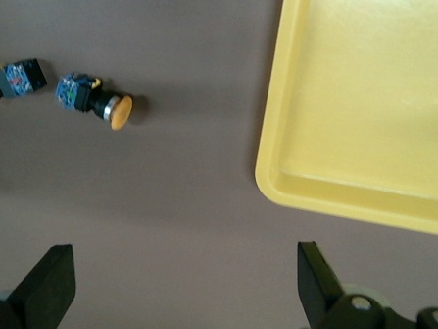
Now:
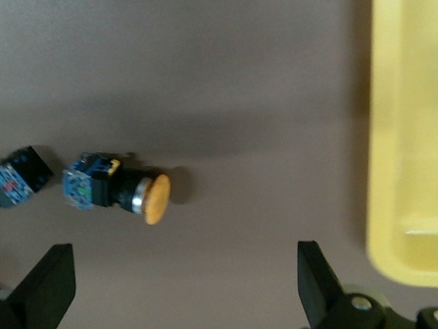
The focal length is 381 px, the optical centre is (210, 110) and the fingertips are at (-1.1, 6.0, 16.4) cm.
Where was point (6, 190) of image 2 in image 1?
[12, 83]
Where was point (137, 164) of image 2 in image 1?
[113, 88]
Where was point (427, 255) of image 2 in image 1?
[292, 185]
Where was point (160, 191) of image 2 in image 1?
[125, 105]
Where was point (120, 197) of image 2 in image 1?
[96, 105]
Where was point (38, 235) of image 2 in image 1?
[21, 129]
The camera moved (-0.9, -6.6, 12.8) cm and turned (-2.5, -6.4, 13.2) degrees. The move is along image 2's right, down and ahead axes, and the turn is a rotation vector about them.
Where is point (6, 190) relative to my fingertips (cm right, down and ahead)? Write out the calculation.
In image 1: (12, 83)
Lens distortion: small
Without the rotation = (12, 83) rotated by (2.5, 6.4, -13.2) degrees = (60, 107)
Disparity in y = 107 - 190 = -83 px
Pixels from centre = 107 - 110 = -3 px
Depth = (focal length · move down - pixels from centre · move ahead) / disparity = (381 · (-6.6) - (-3) · 12.8) / (-83) = (-2514.6 - (-38.4)) / (-83) = -2476.2 / (-83) = 29.8 cm
Right of the camera ≈ -16.2 cm
Down from the camera ≈ 6.3 cm
Offset = (right, down, depth) - fingertips = (-16.2, 6.3, 29.8) - (-1.1, 6.0, 16.4) = (-15.1, 0.3, 13.4) cm
Between the fingers? no
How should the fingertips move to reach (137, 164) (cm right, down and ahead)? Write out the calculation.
In image 1: (113, 88)
Lens distortion: small
Without the rotation = (113, 88) rotated by (2.5, 6.4, -13.2) degrees = (152, 90)
Disparity in y = 90 - 164 = -74 px
Pixels from centre = 90 - 110 = -20 px
Depth = (focal length · move down - pixels from centre · move ahead) / disparity = (381 · (-6.6) - (-20) · 12.8) / (-74) = (-2514.6 - (-256)) / (-74) = -2258.6 / (-74) = 30.5 cm
Right of the camera = (x - centre x) · depth / focal length = (137 - 210) · 30.5 / 381 = -5.8 cm
Down from the camera = (y - centre y) · depth / focal length = (164 - 110) · 30.5 / 381 = 4.3 cm
Offset = (right, down, depth) - fingertips = (-5.8, 4.3, 30.5) - (-1.1, 6.0, 16.4) = (-4.7, -1.7, 14.1) cm
Between the fingers? no
